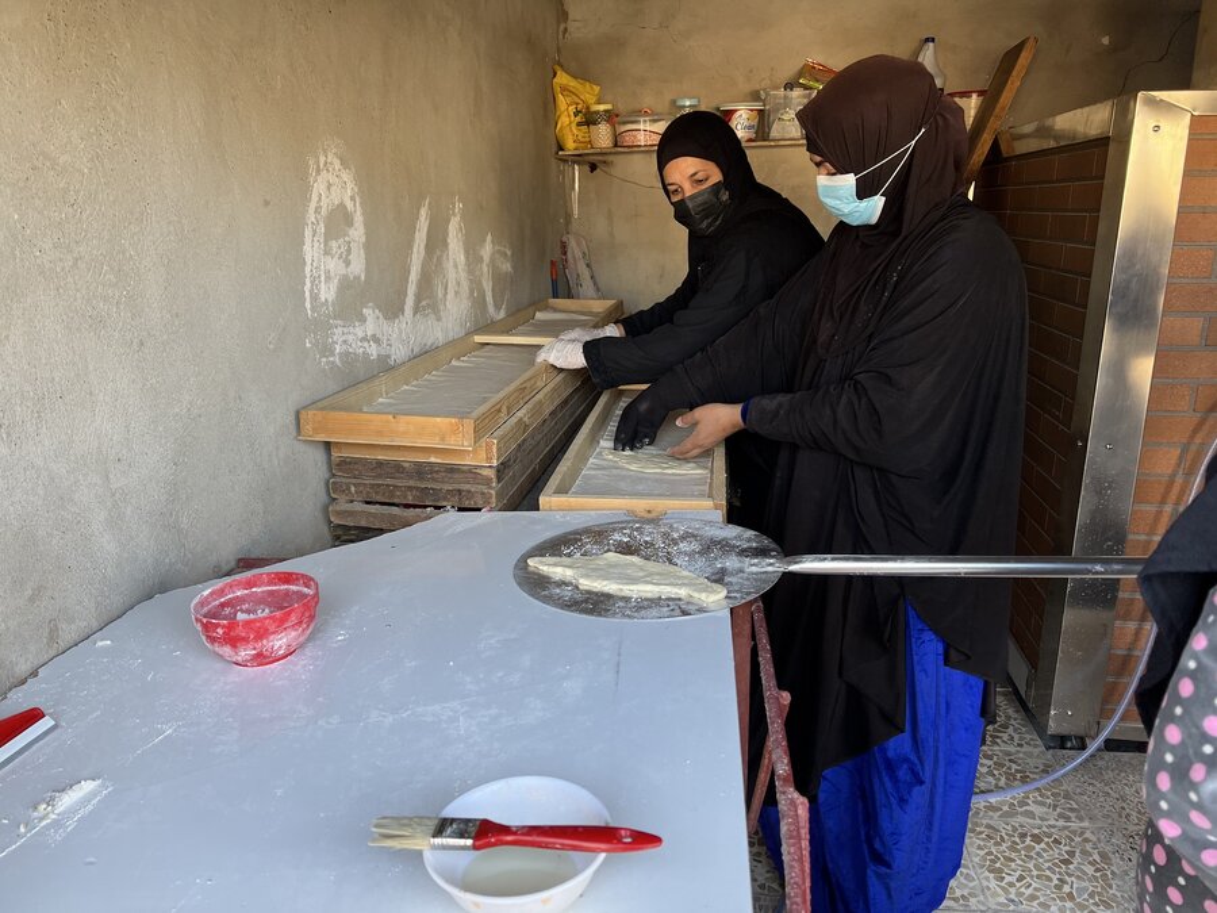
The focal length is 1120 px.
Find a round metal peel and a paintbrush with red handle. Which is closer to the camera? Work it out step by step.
Round metal peel: pixel (759, 563), depth ≈ 136.4 cm
Paintbrush with red handle: pixel (506, 836), depth ≈ 88.7 cm
Compare the depths: 88.7 < 136.4
Answer: paintbrush with red handle
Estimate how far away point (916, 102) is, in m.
1.47
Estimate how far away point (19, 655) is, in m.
1.22
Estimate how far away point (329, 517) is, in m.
1.86
